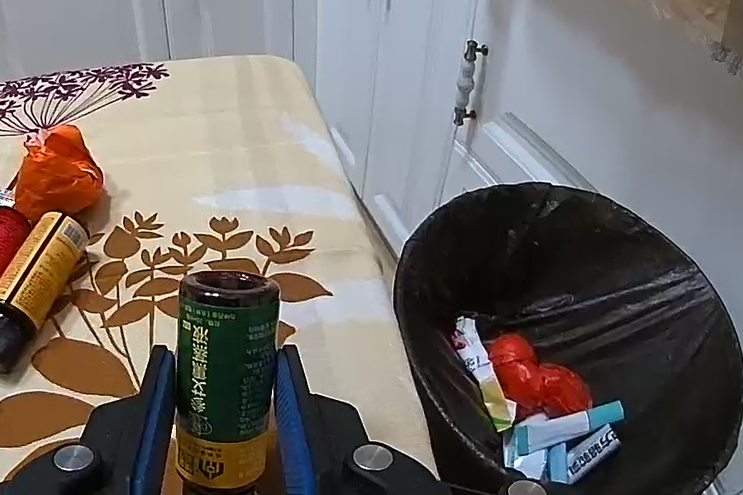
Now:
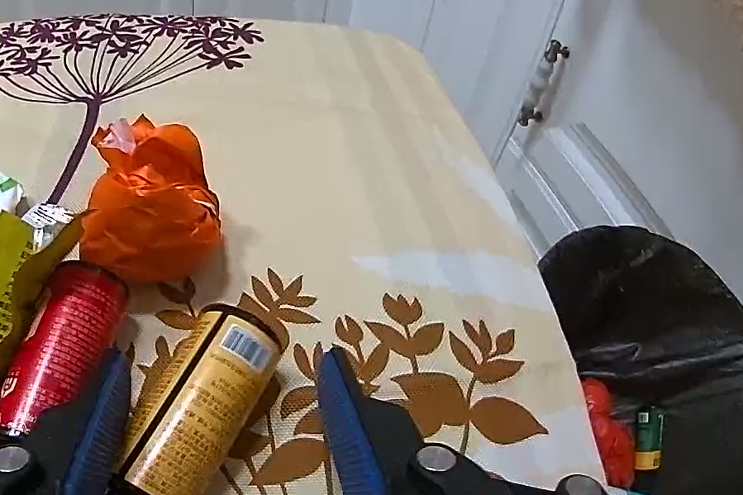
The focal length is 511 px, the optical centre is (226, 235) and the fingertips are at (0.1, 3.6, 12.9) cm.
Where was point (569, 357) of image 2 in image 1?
[365, 248]
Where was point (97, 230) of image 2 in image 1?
[20, 189]
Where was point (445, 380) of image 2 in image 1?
[245, 262]
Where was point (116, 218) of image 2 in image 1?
[29, 179]
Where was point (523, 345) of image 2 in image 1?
[317, 241]
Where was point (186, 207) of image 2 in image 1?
[68, 168]
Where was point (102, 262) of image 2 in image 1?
[23, 208]
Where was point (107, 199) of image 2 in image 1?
[24, 170]
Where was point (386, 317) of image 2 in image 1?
[209, 230]
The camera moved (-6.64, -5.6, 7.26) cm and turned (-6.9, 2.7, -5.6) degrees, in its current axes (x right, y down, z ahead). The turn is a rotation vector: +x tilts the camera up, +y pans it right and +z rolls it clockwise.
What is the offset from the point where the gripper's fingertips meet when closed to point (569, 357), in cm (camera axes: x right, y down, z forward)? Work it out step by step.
Match in image 1: (365, 248)
Lens distortion: too large to triangulate
Depth ≈ 14.0 cm
Right of the camera ≈ 11.5 cm
Down from the camera ≈ 4.1 cm
Offset = (right, down, depth) - fingertips = (11.5, 4.1, 14.0) - (0.1, 3.6, 12.9) = (11.4, 0.5, 1.1) cm
Between the fingers? no
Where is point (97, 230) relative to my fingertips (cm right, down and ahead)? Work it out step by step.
Match in image 1: (20, 189)
Lens distortion: small
With the camera's turn undone = (20, 189) rotated by (6.9, -2.7, 5.6) degrees = (-4, 102)
Disparity in y = 102 - 230 = -128 px
Pixels from centre = 102 - 235 = -133 px
Depth = (focal length * move down - pixels from centre * move ahead) / disparity = (511 * (-5.6) - (-133) * 7.26) / (-128) = (-2861.6 - (-965.58)) / (-128) = -1896.02 / (-128) = 14.8 cm
Right of the camera = (x - centre x) * depth / focal length = (97 - 226) * 14.8 / 511 = -3.7 cm
Down from the camera = (y - centre y) * depth / focal length = (230 - 235) * 14.8 / 511 = -0.1 cm
Offset = (right, down, depth) - fingertips = (-3.7, -0.1, 14.8) - (0.1, 3.6, 12.9) = (-3.8, -3.7, 1.9) cm
Between the fingers? no
